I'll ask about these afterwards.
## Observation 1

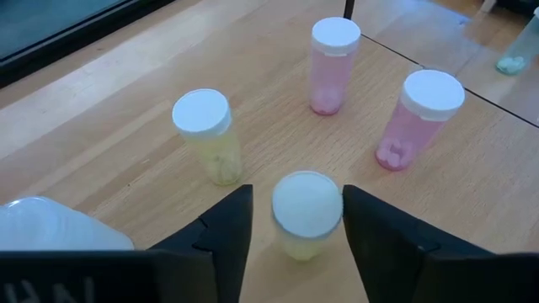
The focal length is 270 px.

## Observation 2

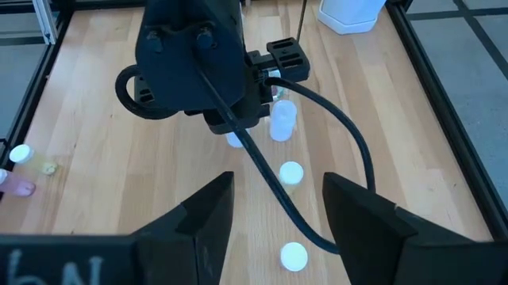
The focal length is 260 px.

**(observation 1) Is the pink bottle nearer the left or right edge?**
right

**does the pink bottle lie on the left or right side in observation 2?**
left

